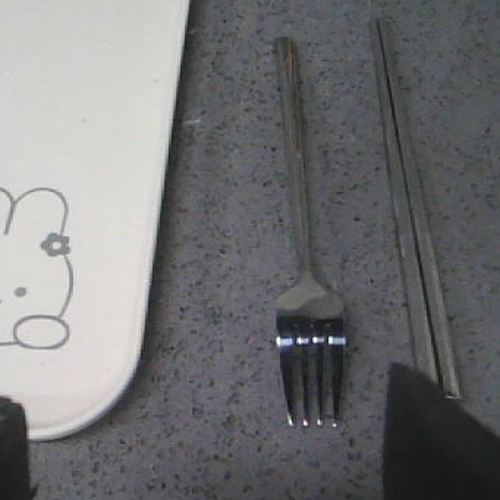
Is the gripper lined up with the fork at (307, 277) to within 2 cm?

Nope.

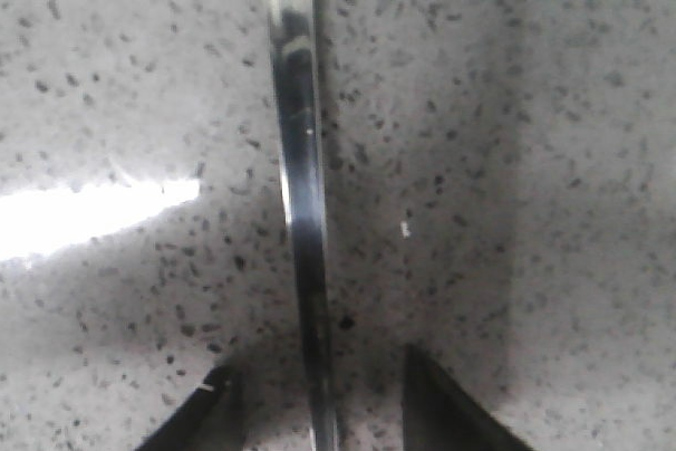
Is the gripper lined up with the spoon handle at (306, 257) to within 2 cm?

Nope.

